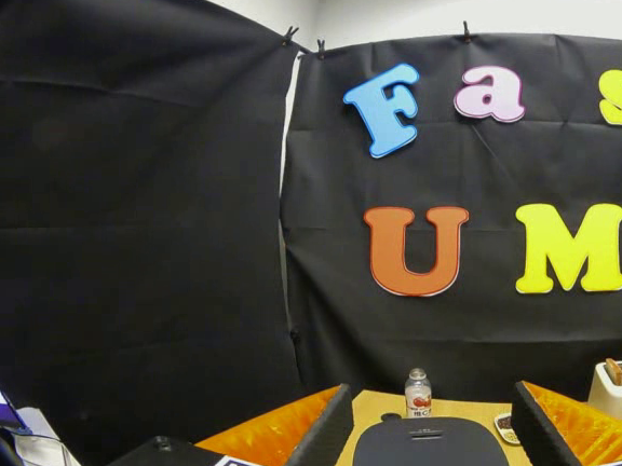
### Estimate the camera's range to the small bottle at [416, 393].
About 65.2 cm

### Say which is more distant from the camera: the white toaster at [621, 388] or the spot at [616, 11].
The spot at [616, 11]

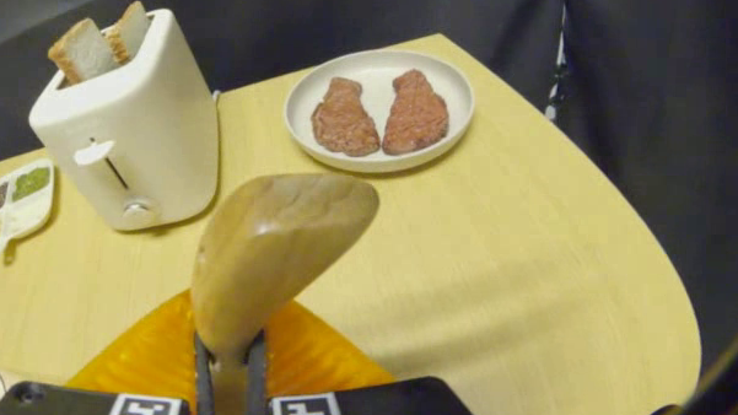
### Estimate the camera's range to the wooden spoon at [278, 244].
About 8.0 cm

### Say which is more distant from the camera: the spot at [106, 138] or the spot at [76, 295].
The spot at [76, 295]

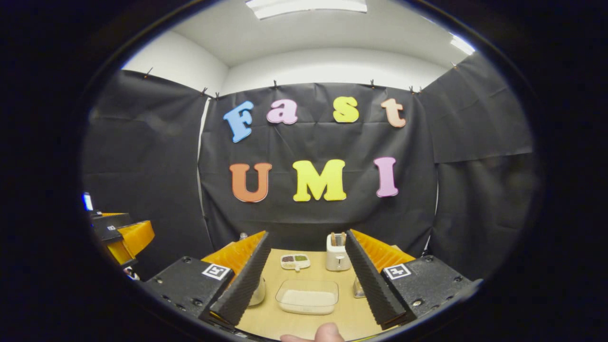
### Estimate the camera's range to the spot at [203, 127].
About 104.6 cm

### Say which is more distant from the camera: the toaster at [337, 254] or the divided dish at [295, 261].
The divided dish

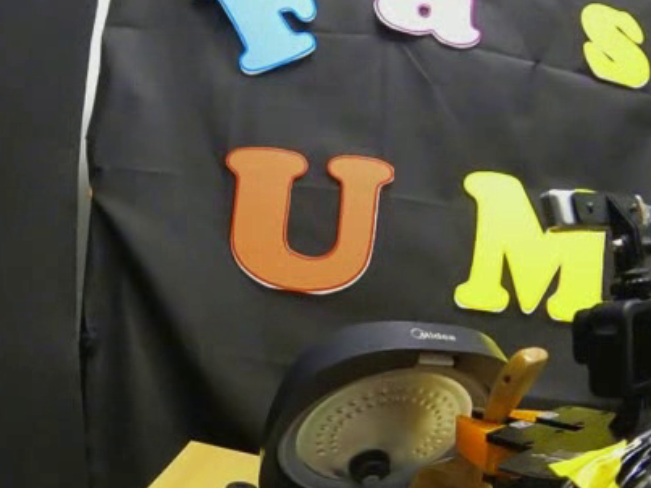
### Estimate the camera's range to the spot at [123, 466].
About 95.5 cm

